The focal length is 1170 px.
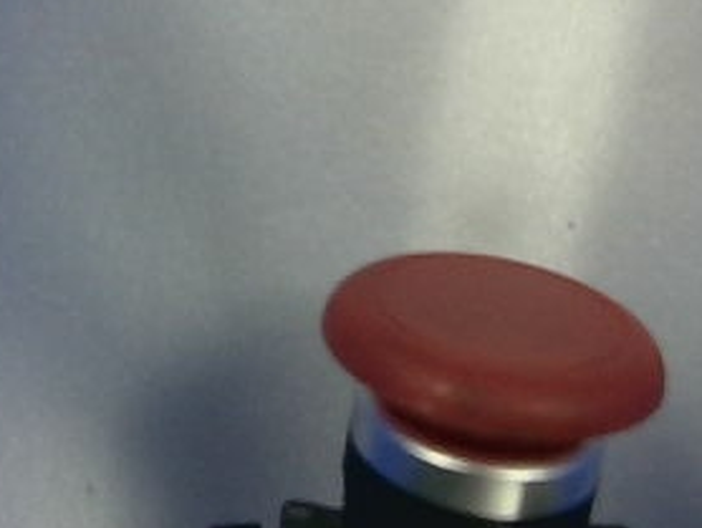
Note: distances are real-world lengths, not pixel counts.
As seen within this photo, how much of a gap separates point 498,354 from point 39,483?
0.078 m

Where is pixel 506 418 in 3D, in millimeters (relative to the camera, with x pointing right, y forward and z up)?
(17, 131, -17)

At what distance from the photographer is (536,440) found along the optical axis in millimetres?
133

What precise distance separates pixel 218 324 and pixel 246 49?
0.039 m

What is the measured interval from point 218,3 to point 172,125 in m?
0.018

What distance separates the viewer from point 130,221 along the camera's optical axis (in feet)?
0.537

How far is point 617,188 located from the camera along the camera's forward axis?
0.525ft

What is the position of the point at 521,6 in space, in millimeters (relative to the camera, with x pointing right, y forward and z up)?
(23, 154, 34)

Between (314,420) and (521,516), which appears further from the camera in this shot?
(314,420)

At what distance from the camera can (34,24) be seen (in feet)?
0.512

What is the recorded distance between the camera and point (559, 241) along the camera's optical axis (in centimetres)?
16.2

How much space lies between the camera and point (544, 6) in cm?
15.4

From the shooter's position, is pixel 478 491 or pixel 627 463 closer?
pixel 478 491

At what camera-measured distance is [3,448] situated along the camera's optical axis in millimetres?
174

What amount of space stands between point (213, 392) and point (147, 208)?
0.029 metres

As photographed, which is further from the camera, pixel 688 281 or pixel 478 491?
pixel 688 281

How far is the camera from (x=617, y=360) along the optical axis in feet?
0.453

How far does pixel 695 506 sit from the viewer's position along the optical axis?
172 mm

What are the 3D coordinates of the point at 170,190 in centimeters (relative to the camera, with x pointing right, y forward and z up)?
(-2.5, 16.2, 1.0)

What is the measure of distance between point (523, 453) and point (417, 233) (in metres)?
0.039

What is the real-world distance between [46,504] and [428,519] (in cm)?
6.7
